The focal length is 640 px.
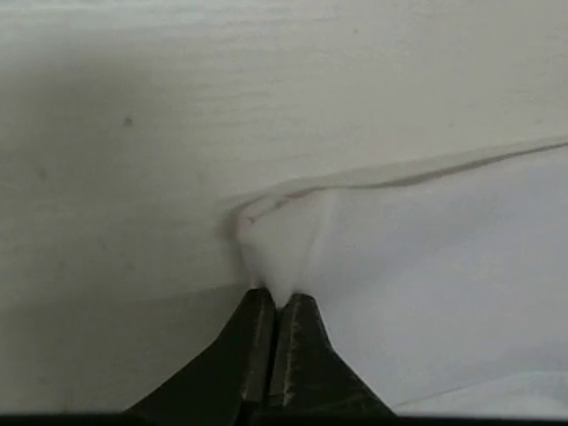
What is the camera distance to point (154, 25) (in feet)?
0.44

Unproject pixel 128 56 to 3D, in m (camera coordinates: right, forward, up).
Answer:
(-0.032, 0.134, 0.032)

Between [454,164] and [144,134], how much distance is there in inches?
3.07

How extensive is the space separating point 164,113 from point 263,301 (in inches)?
1.79

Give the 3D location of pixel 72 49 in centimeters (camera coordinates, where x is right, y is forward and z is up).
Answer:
(-4.2, 13.0, 3.3)

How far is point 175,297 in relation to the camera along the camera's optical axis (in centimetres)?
14.9

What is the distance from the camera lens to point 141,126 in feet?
0.45

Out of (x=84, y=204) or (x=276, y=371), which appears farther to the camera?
(x=84, y=204)

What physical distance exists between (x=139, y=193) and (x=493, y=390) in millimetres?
123

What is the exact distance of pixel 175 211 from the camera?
14.4cm

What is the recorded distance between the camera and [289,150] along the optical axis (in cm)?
14.9

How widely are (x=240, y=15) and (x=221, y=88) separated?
16 millimetres

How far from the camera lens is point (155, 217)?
0.14 meters

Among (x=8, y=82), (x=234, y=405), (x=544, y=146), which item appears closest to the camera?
(x=234, y=405)

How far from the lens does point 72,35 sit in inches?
5.10

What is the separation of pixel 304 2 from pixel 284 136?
3.0cm

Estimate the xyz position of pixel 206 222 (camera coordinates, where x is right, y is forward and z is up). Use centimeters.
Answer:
(-1.8, 14.7, -0.2)

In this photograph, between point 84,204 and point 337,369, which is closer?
point 337,369

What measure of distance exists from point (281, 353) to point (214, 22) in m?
0.07

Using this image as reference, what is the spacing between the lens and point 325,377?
0.09m

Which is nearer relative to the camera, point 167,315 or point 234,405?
point 234,405

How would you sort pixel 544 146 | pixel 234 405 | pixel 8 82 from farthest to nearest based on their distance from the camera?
pixel 544 146 > pixel 8 82 > pixel 234 405

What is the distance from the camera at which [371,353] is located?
173mm
